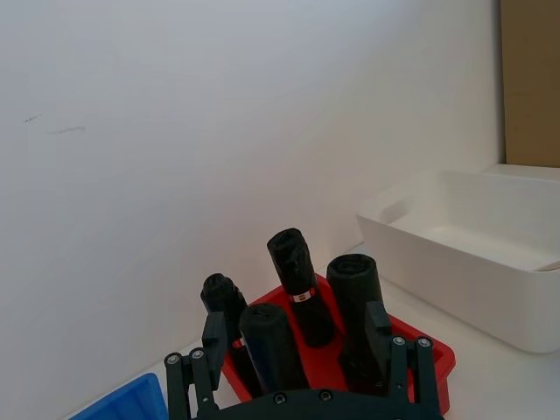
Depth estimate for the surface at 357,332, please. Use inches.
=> Close to 12.9 inches.
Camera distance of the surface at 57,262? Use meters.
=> Depth: 0.431 meters.
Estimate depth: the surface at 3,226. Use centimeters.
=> About 39.8 centimeters.
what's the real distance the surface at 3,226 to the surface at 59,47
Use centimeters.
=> About 21.9 centimeters apart.
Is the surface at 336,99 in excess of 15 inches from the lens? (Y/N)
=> Y
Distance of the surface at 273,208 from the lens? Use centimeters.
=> 57.1 centimeters from the camera.
